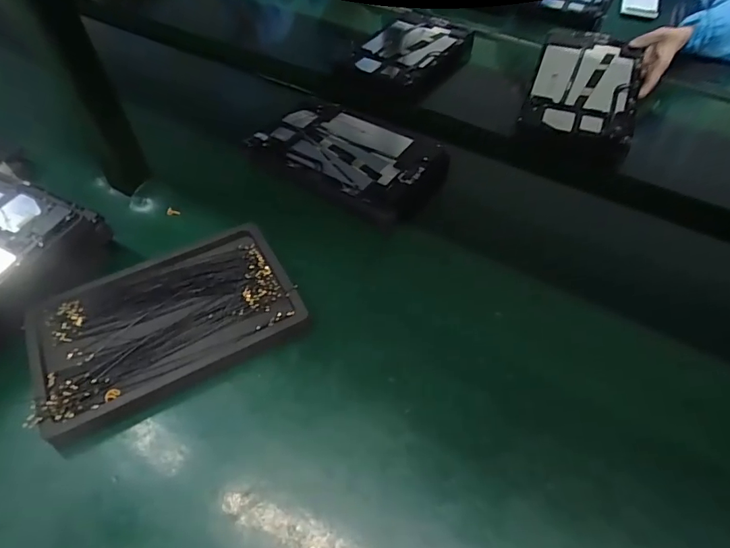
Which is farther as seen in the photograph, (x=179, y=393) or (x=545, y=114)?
(x=545, y=114)

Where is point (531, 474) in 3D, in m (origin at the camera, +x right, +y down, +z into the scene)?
(0.137, 0.165, 0.383)

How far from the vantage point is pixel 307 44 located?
148.9 cm

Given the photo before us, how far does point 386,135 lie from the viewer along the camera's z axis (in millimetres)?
662

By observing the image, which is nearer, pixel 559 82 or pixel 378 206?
pixel 378 206

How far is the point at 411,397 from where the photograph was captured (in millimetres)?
430

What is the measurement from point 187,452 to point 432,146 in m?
0.474

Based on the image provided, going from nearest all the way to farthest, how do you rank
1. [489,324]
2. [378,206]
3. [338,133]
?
1. [489,324]
2. [378,206]
3. [338,133]

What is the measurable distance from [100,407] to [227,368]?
0.363ft

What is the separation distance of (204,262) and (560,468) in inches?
15.87

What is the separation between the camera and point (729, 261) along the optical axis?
591 mm

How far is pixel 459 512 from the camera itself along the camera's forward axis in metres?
0.367

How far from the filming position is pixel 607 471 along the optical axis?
1.280 ft

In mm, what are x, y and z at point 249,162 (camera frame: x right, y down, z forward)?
(-156, -151, 629)

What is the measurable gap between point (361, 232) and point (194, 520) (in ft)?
1.106

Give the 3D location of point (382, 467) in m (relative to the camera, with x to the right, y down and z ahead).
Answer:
(0.015, 0.163, 0.391)

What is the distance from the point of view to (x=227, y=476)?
38.0 centimetres

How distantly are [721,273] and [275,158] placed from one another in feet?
1.956

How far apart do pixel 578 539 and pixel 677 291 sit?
431 mm

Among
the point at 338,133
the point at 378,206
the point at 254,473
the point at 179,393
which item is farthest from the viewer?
the point at 338,133

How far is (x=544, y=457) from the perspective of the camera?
1.289ft

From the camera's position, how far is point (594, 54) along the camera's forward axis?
2.410ft

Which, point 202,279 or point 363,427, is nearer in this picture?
point 363,427
